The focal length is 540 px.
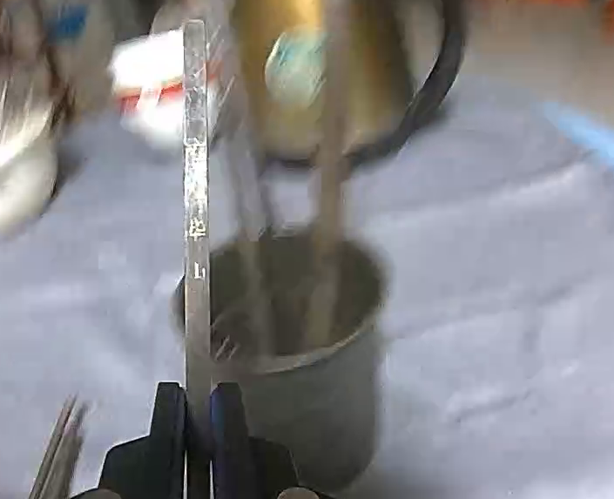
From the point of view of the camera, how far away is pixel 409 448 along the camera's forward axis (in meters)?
0.251

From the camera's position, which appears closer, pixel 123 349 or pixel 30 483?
pixel 30 483

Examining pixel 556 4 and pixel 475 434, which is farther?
pixel 556 4

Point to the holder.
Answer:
(294, 339)

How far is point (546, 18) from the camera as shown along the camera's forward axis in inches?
119.71

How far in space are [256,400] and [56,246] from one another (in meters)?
0.333

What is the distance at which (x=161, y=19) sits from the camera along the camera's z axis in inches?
92.97

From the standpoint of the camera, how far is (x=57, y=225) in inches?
18.44

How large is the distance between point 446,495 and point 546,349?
0.363ft

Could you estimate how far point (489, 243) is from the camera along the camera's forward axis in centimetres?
37.3

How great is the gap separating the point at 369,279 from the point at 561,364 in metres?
0.154

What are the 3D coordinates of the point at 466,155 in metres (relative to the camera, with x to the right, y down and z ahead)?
(0.150, -0.085, 0.478)

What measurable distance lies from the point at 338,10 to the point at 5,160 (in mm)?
372

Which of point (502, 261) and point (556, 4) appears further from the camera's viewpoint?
point (556, 4)

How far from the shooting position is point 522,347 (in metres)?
0.294

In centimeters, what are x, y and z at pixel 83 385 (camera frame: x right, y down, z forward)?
(-13.7, 8.6, 30.6)

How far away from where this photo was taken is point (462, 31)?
442 mm

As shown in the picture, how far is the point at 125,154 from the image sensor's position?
573mm
